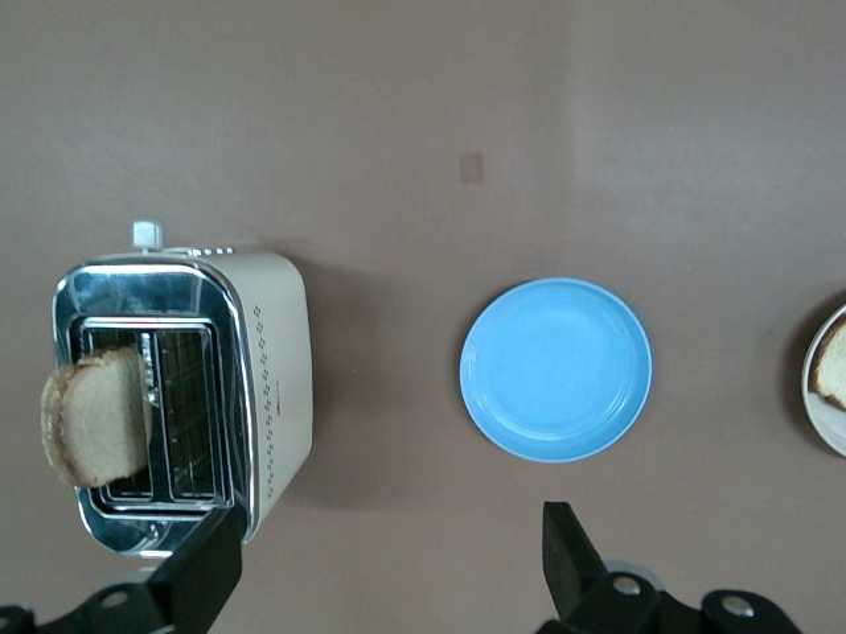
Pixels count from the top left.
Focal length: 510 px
left or right from the jaws to the blue plate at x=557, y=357:
right
Up/down (gripper camera) from the tool axis to the toaster:
up
the bread slice at x=95, y=408 separation from fingertips:
312 mm
lateral move to align with the toaster:
left 149 mm
